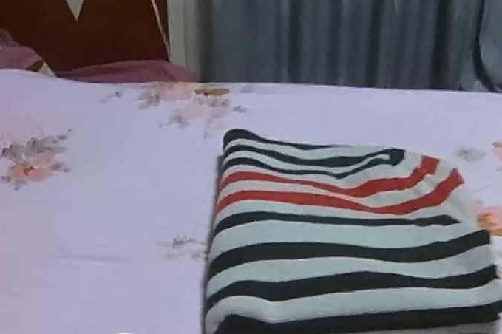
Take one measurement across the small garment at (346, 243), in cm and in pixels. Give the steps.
Actual span ≈ 24.3 cm
Endpoints: (211, 235), (493, 253)
Span in pixels = √((493 − 211)² + (253 − 235)²) = 283 px
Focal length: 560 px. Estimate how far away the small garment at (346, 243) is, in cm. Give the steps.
Distance = focal length × actual span / span in pixels = 560 × 24.3 / 283 = 48.1 cm
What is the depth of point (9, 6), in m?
1.601
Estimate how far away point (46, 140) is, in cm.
63.6
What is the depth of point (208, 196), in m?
0.540
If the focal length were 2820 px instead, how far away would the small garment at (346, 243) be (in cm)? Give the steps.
Distance = focal length × actual span / span in pixels = 2820 × 24.3 / 283 = 242.1 cm
